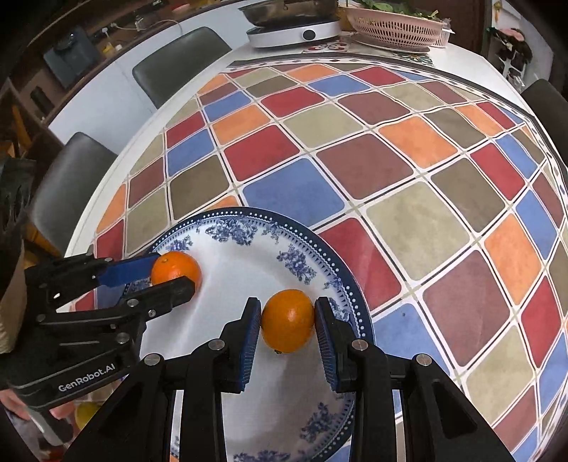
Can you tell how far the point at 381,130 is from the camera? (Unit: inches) 7.6
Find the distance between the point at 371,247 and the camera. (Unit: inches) 5.8
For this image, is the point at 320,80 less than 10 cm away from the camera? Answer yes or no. no
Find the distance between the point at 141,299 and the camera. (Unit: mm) 101
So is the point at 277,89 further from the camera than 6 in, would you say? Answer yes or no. yes
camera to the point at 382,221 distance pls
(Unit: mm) 154
